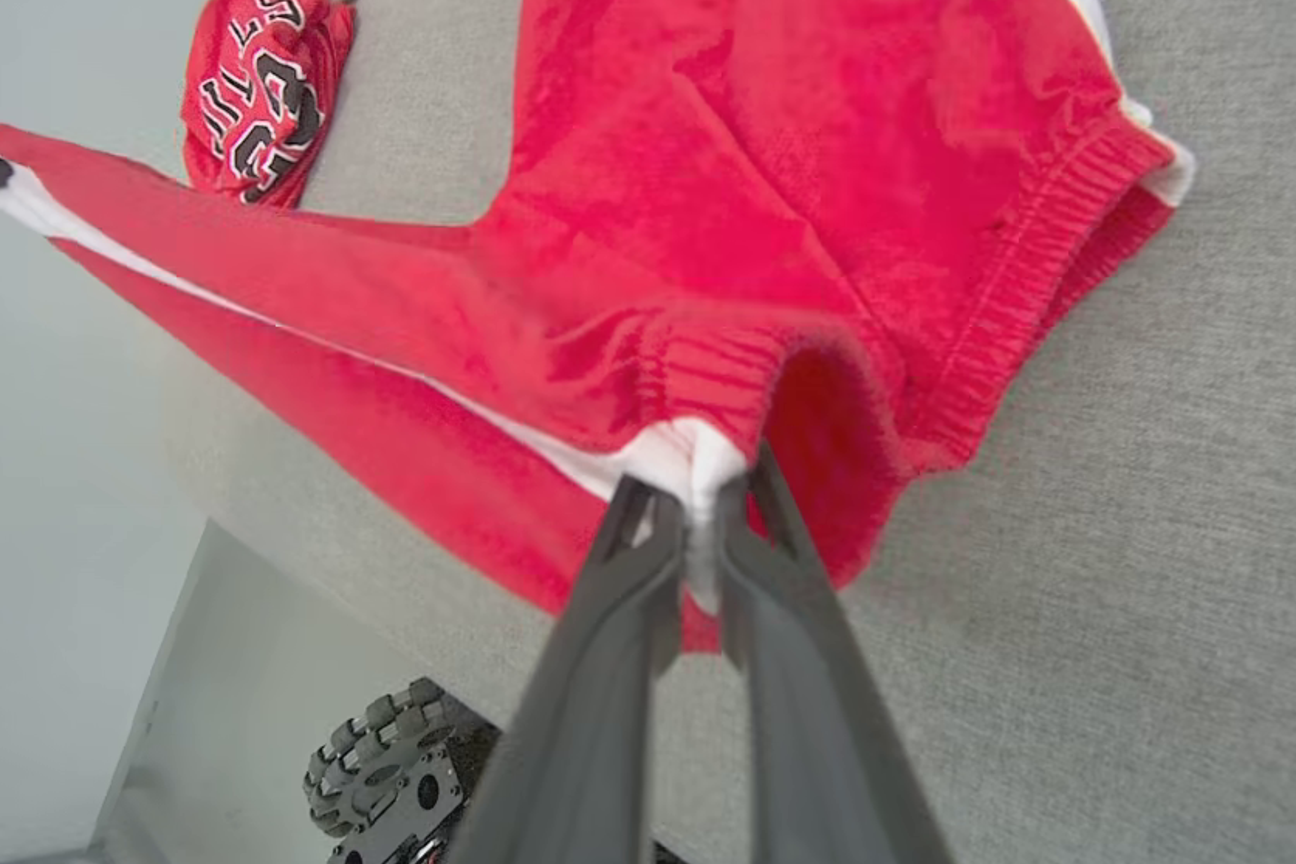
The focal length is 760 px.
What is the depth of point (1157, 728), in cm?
16.0
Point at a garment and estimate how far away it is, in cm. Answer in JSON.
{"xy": [276, 22], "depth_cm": 45.6}
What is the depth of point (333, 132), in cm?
45.2
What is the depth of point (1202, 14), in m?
0.188
